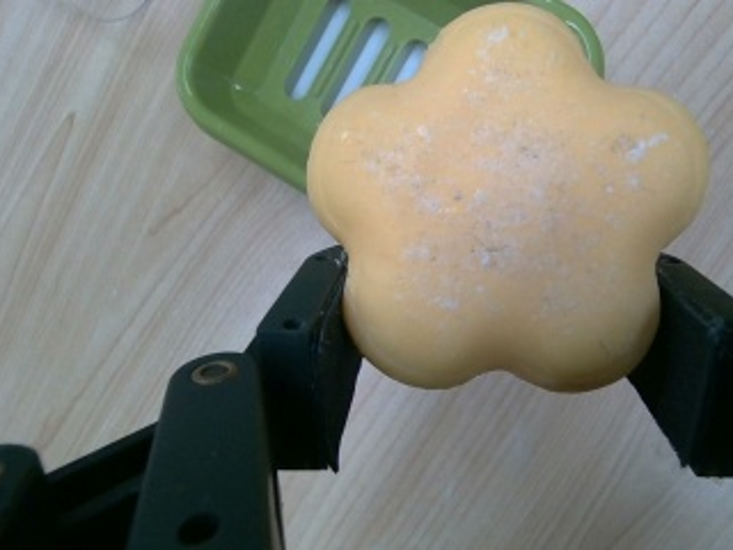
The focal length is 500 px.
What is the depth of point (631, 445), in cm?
19.2
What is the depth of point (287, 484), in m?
0.211
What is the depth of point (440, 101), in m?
0.068
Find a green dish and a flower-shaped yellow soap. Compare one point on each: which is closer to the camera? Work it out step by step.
Green dish: at (280, 56), depth ≈ 17.7 cm
Flower-shaped yellow soap: at (509, 173), depth ≈ 6.8 cm
Depths: 6.8 < 17.7
Closer: flower-shaped yellow soap
